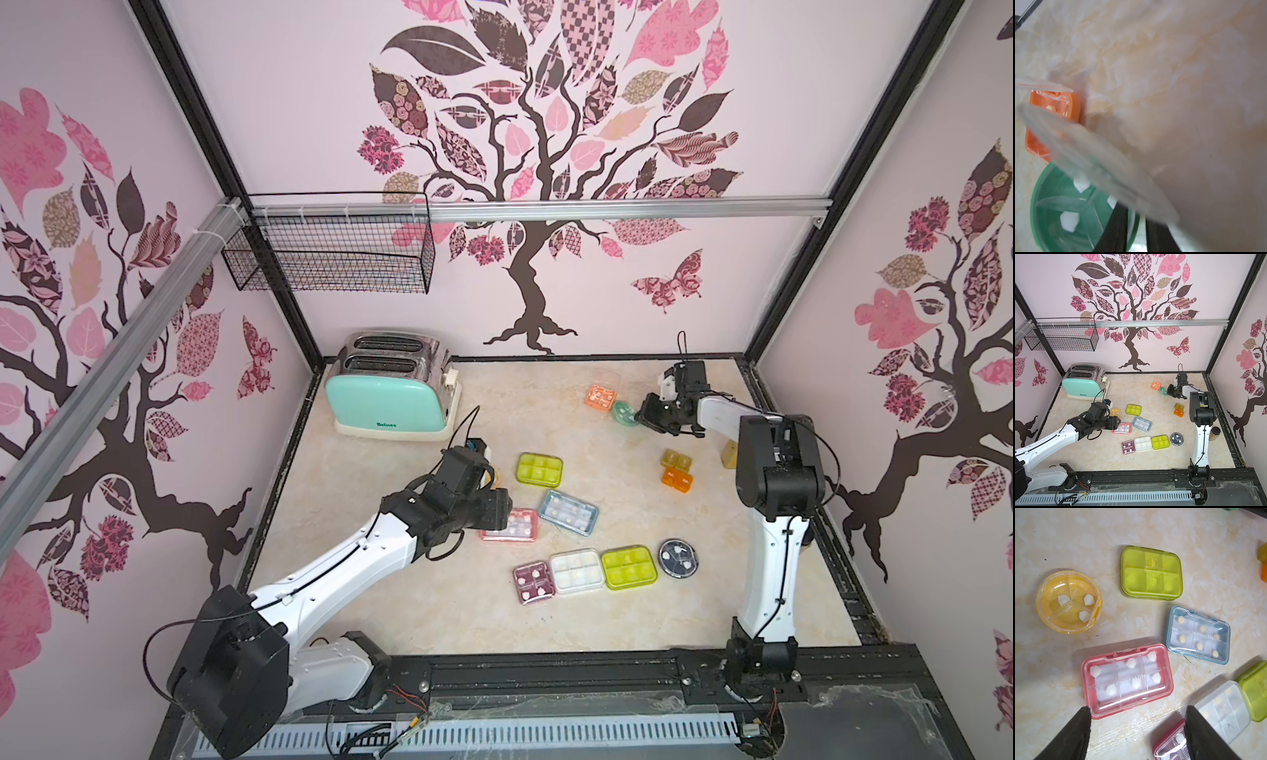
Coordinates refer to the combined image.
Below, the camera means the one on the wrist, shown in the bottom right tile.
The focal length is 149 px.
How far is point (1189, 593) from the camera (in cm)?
26.1
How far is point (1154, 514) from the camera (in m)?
0.26
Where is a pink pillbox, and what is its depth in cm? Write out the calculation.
Location: (1126, 680)
Opposite edges: (1084, 690), (1170, 671)
Size in the image = √((1170 - 1084)² + (690 - 671)²) = 88 px
Actual size ≈ 11.5 cm
Distance = focal length × actual size / size in the image = 149 × 11.5 / 88 = 19.5 cm
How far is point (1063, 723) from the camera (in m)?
0.18
